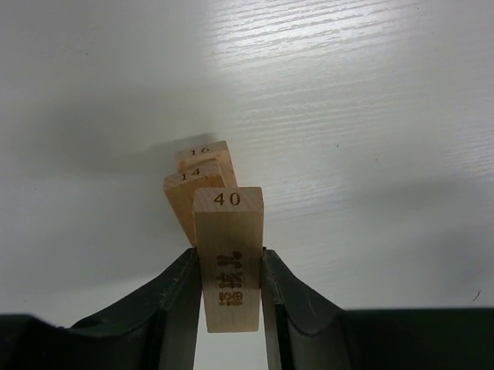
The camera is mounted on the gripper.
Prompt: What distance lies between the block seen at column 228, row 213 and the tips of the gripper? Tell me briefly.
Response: I estimate 0.034 meters.

